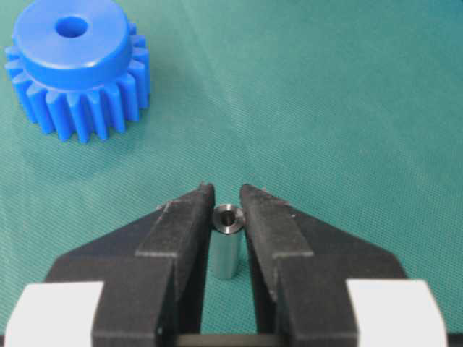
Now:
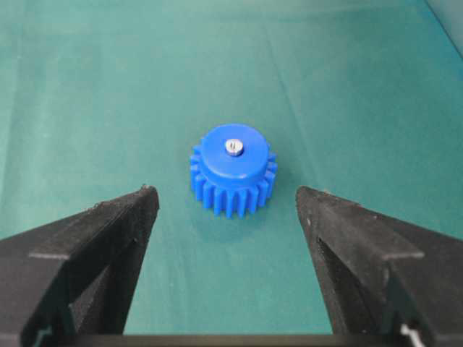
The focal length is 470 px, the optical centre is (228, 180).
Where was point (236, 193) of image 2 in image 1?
[83, 97]
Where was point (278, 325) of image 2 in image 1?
hidden
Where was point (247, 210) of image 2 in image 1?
[111, 126]
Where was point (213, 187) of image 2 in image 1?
[44, 92]
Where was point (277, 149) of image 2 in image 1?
[155, 40]
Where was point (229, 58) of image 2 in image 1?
out of view
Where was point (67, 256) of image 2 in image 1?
on the gripper
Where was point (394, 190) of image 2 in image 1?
[326, 81]
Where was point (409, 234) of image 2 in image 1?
on the gripper
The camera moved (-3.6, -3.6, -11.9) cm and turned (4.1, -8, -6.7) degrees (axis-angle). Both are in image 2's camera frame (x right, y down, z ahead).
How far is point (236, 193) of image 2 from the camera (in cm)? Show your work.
Match in image 1: (83, 97)
Lens distortion: small
With the camera's turn undone = (83, 97) rotated by (-4.1, 8, 6.7) degrees = (162, 121)
Disparity in x = 162 − 236 = -74 px
Pixels from centre = 162 − 228 = -66 px
Depth = (focal length × move right − pixels from centre × move ahead) ÷ disparity = (470 × (-3.6) − (-66) × (-11.9)) ÷ (-74) = (-1692 − 785.4) ÷ (-74) = -2477.4 ÷ (-74) = 33.5 cm
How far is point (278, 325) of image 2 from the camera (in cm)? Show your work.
Match in image 1: hidden, so can't triangulate
Estimated depth ≈ 31.0 cm
